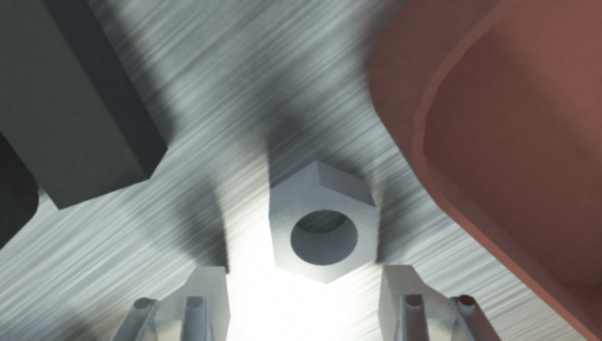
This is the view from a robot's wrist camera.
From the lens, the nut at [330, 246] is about 13.6 centimetres away.
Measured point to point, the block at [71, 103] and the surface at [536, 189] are 14.0 centimetres apart.
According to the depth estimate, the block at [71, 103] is 9.8 centimetres from the camera.
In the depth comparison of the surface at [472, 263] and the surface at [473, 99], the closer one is the surface at [473, 99].
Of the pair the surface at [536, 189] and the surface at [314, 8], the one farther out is the surface at [536, 189].
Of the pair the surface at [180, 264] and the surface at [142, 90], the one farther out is the surface at [180, 264].
